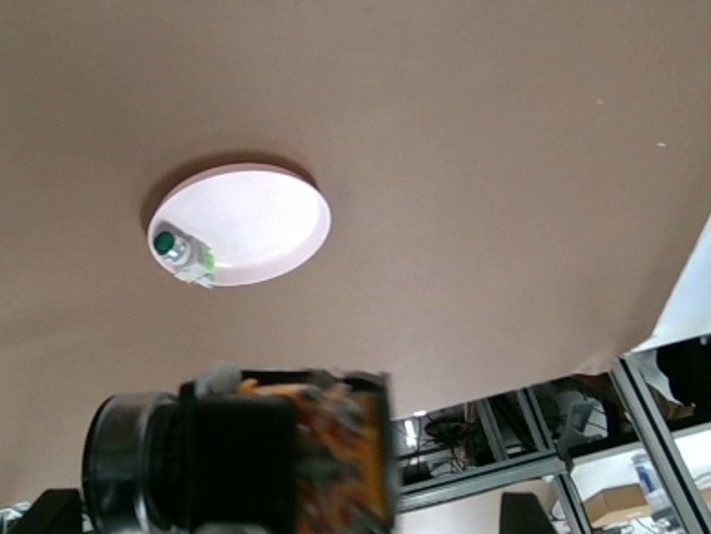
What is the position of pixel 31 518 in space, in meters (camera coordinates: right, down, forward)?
(-0.062, 0.048, 0.132)

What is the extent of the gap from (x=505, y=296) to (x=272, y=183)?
0.438 metres

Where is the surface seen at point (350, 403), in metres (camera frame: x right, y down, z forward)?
(-0.001, 0.032, 0.166)

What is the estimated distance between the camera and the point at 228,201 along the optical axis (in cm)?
68.5

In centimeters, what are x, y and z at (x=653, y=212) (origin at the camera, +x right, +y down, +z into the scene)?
(37.3, -6.9, 89.3)

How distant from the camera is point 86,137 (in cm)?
58.7

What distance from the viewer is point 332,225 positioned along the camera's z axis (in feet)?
2.510

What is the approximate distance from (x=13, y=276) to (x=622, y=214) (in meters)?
0.702

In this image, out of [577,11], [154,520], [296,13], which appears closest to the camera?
[154,520]

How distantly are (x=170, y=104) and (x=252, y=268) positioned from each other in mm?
242

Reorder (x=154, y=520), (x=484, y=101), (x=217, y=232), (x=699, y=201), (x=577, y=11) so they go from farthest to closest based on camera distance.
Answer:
1. (x=699, y=201)
2. (x=217, y=232)
3. (x=484, y=101)
4. (x=577, y=11)
5. (x=154, y=520)

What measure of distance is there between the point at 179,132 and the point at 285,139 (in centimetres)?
9.5

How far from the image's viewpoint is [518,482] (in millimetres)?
1831

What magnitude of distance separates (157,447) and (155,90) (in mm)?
460

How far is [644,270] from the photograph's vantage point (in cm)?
101.3

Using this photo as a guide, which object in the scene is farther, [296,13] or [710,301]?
[710,301]

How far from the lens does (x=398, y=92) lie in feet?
2.064

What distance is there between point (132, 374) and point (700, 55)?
755 millimetres

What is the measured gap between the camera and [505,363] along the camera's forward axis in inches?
46.13

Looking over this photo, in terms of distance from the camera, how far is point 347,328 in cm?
96.0

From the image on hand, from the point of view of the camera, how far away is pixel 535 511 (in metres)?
0.142

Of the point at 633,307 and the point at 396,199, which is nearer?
the point at 396,199

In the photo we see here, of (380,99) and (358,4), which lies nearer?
(358,4)
